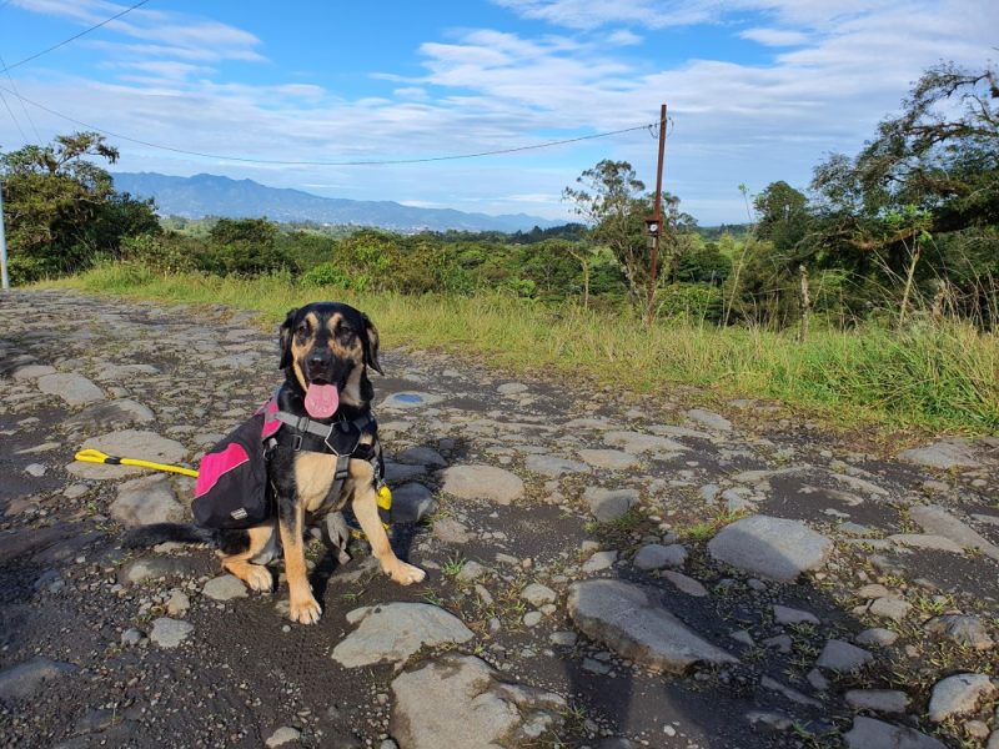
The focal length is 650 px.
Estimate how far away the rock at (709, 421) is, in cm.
552.7
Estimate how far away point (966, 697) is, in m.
2.17
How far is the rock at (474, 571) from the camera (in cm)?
307.4
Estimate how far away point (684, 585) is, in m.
2.97
